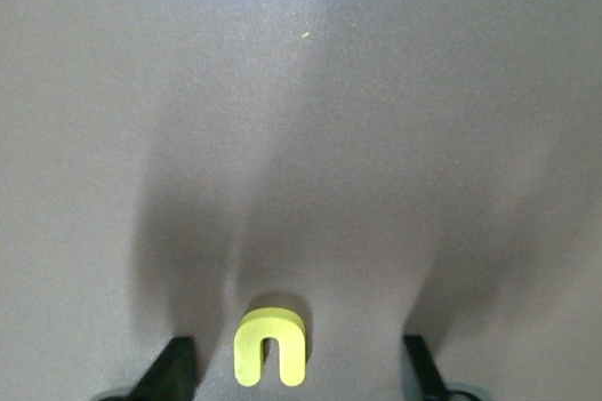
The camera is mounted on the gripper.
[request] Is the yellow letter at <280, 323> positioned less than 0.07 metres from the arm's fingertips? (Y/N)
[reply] Y
